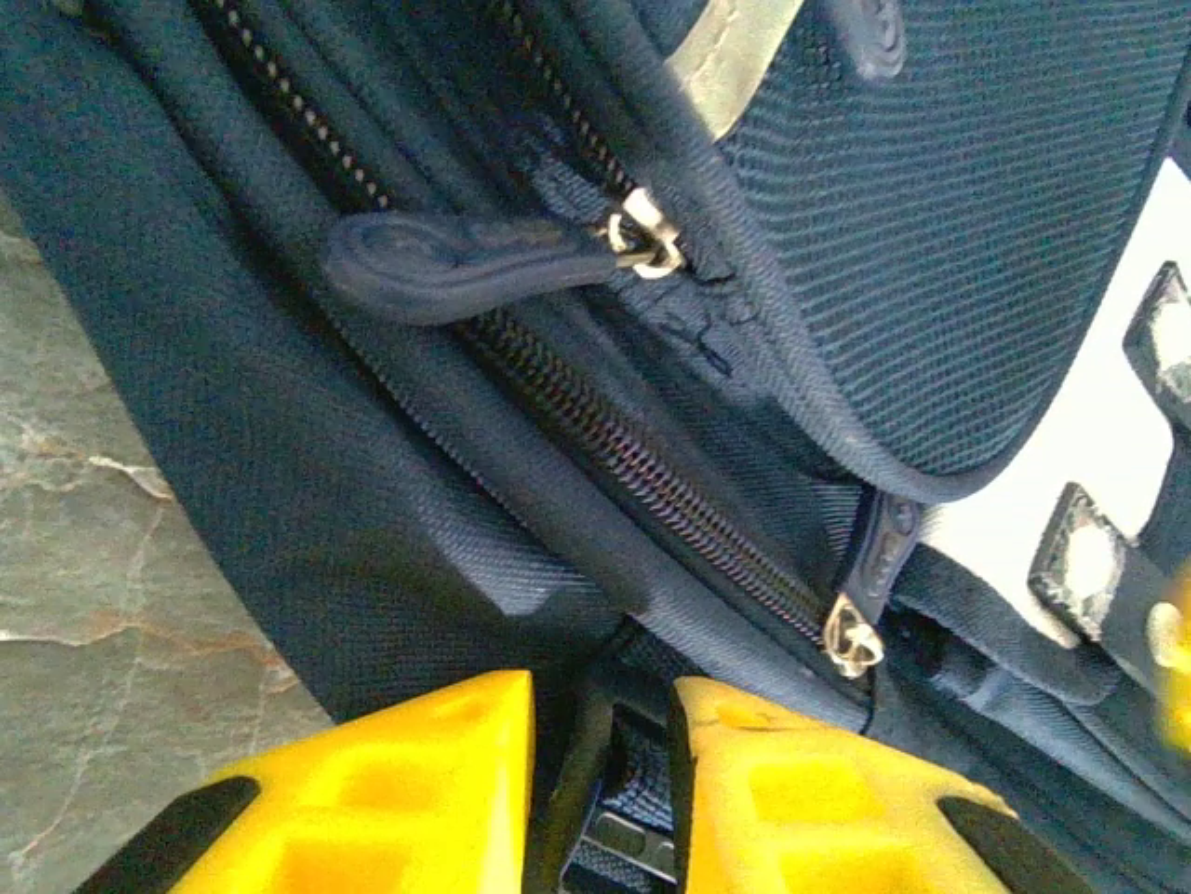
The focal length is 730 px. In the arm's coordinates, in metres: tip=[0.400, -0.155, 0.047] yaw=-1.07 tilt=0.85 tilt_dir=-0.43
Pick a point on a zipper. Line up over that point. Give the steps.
Zipper: at (615, 438)
Going straight down, the gripper lands at: (595, 719)
Offset right in the picture ≈ 0.000 m
Offset up in the picture ≈ 0.035 m
Picture right, in the arm's axes = (cos(yaw), sin(yaw)) = (cos(-1.07), sin(-1.07)) = (0.480, -0.877)
Picture up, in the arm's axes = (-sin(yaw), cos(yaw)) = (0.877, 0.480)
Move = offset right × picture right + offset up × picture up = 0.000 × (0.480, -0.877) + 0.035 × (0.877, 0.480) = (0.031, 0.017) m
Goal = tip + move = (0.400, -0.155) + (0.031, 0.017) = (0.431, -0.138) m
Length of the move = √(0.031² + 0.017²) = 0.035 m
Lined up before the move (within 0.02 m)? 0.035 ≥ 0.02, so no
